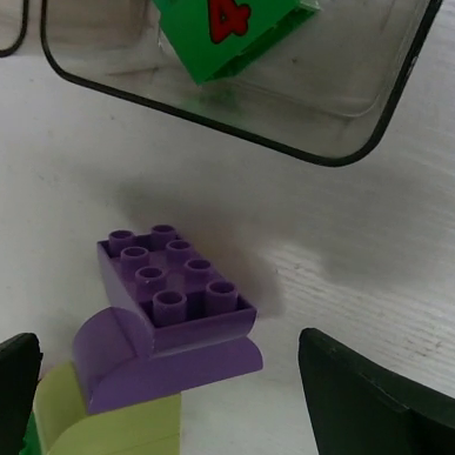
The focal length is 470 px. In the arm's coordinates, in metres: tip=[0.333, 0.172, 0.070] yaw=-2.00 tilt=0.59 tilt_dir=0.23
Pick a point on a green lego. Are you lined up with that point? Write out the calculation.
Green lego: at (220, 35)
Where the gripper would land: (168, 340)
Offset right in the image ≈ 0.014 m
Offset up in the image ≈ 0.088 m
Image right, in the arm's axes = (cos(yaw), sin(yaw)) = (cos(-2.00), sin(-2.00)) = (-0.416, -0.909)
Image up, in the arm's axes = (-sin(yaw), cos(yaw)) = (0.909, -0.416)
Move = offset right × image right + offset up × image up = 0.014 × (-0.416, -0.909) + 0.088 × (0.909, -0.416) = (0.074, -0.049) m
New position = tip + move = (0.333, 0.172) + (0.074, -0.049) = (0.407, 0.123) m
Distance to move = √(0.074² + (-0.049)²) = 0.089 m
Lined up (within 0.02 m)? 0.089 ≥ 0.02, so no
